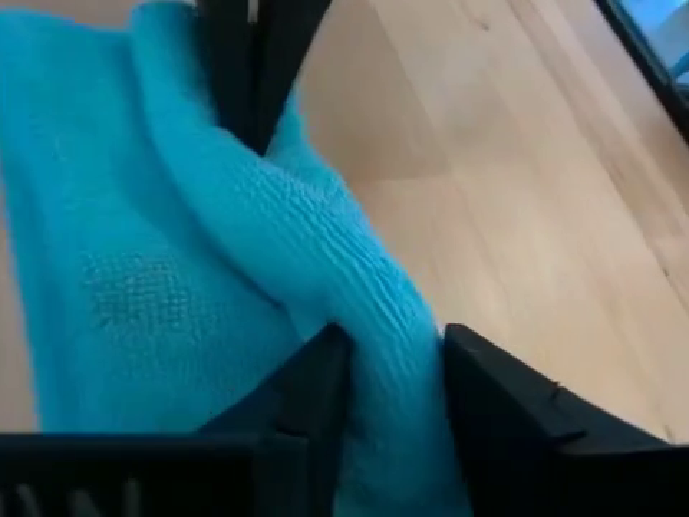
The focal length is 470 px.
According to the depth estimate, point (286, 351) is 0.11 meters from the camera.
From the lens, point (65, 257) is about 0.11 meters away.
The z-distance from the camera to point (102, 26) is 0.15 meters.
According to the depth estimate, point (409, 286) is 0.10 meters from the camera.
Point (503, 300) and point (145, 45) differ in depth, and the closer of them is point (145, 45).
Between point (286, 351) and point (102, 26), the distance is 0.12 meters.
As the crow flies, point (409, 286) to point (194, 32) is 0.10 meters.
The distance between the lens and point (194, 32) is 0.14 meters.
